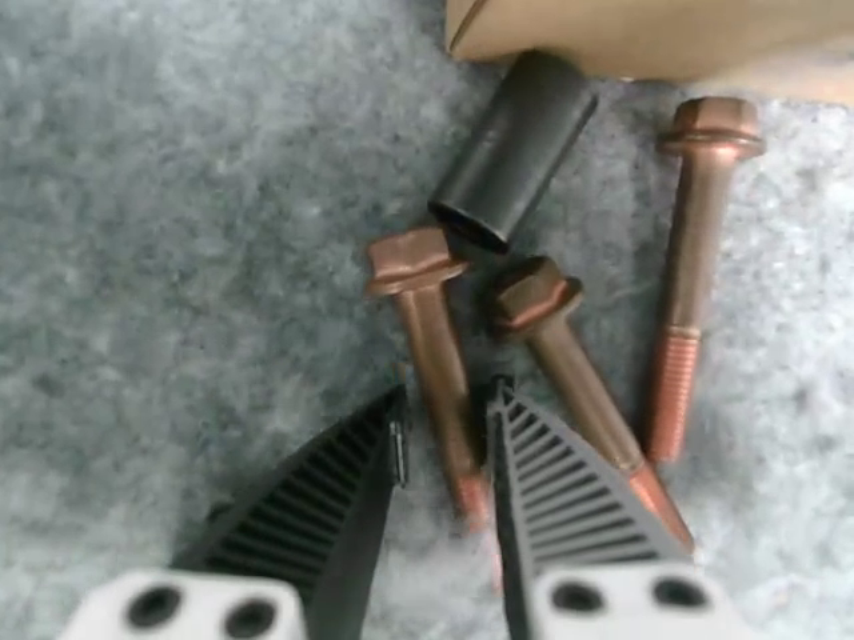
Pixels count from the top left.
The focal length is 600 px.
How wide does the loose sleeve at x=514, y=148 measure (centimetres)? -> 1.7cm
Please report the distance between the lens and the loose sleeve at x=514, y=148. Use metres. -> 0.106m
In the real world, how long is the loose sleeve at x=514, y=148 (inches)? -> 1.4in
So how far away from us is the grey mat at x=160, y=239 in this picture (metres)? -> 0.107m
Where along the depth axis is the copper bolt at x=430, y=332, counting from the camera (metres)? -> 0.110m
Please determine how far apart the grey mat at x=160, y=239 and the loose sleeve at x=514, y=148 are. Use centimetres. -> 6.5cm
